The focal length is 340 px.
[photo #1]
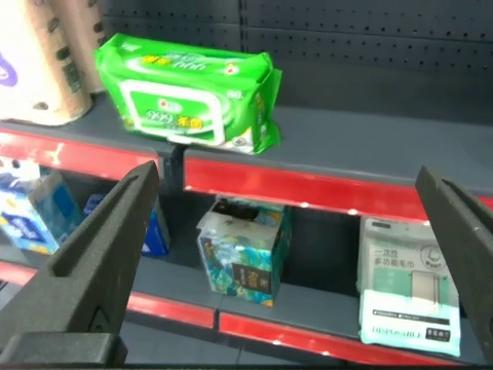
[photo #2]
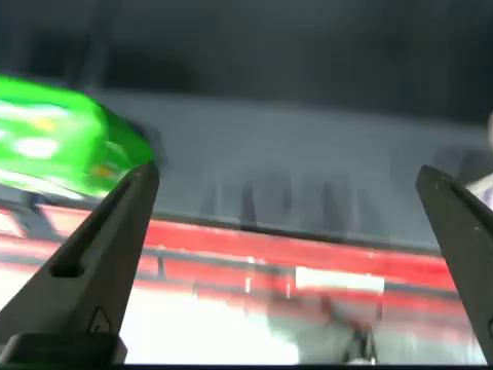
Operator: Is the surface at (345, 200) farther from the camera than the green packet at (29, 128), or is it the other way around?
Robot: surface at (345, 200)
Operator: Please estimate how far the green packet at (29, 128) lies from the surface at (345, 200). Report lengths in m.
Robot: 0.262
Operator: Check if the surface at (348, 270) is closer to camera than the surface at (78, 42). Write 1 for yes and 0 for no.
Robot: 1
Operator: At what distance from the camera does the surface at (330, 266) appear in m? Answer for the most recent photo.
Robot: 0.329
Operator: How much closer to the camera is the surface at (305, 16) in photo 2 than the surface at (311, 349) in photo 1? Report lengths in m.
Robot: 0.240
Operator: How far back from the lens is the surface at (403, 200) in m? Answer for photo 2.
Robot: 0.317
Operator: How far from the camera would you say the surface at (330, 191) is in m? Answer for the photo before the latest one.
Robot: 0.373
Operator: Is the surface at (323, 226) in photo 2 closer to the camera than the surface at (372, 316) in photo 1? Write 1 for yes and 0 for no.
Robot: 1
